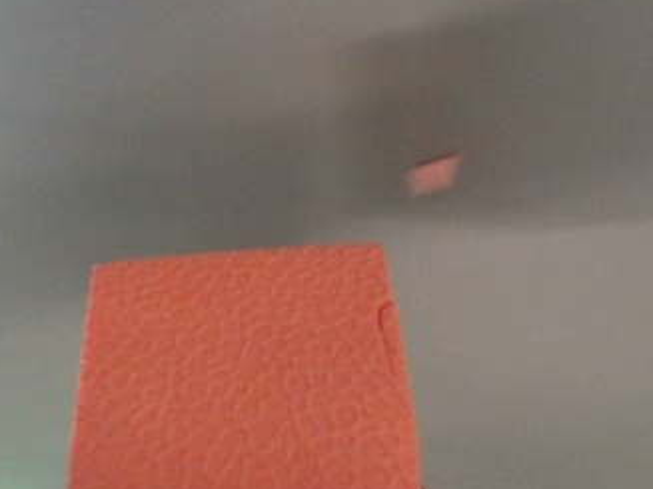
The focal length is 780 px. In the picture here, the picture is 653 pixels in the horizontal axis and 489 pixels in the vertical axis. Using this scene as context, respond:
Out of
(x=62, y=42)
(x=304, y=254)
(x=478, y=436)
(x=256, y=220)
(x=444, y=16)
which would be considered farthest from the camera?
(x=478, y=436)

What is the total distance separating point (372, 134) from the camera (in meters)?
0.224

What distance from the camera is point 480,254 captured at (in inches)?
10.08

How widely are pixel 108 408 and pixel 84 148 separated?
0.141m

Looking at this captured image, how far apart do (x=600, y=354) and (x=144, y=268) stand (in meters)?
0.199

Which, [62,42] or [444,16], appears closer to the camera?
[444,16]

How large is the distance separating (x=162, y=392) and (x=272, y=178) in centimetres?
12.6

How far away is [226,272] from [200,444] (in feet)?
0.107

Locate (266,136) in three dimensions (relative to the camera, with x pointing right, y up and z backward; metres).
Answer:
(-0.018, 0.033, -0.231)

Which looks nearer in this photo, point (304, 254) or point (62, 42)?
point (304, 254)

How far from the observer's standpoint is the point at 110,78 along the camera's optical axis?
0.223 meters

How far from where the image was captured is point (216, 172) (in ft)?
0.805

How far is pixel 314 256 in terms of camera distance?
14.4 centimetres

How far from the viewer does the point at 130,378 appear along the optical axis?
0.128m

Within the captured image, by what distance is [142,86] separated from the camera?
22.3 cm

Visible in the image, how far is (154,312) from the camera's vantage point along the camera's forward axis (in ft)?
0.444

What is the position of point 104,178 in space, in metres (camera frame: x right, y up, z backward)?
(-0.074, 0.022, -0.255)

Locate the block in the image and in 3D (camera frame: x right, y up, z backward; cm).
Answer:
(240,440), at (-1.3, -3.0, -12.1)
